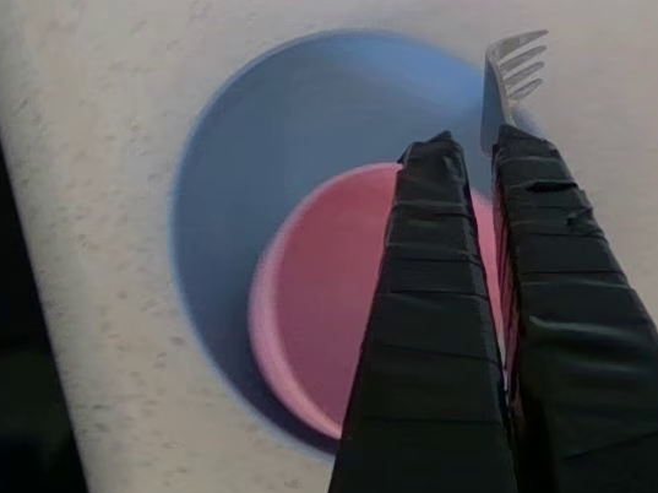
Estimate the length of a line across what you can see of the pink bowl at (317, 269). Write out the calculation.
Physical size: about 8.6 cm
Endpoints: (284, 405), (340, 175)
Size in the image = sqrt((340 - 284)^2 + (405 - 175)^2) = 237 px
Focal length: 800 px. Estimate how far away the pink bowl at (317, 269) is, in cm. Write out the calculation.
Depth = focal length * physical size / size in the image = 800 * 8.6 / 237 = 29.0 cm
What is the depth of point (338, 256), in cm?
30.2
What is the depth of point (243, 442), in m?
0.32
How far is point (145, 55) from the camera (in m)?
0.35
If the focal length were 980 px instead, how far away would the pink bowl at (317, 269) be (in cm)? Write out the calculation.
Depth = focal length * physical size / size in the image = 980 * 8.6 / 237 = 35.6 cm
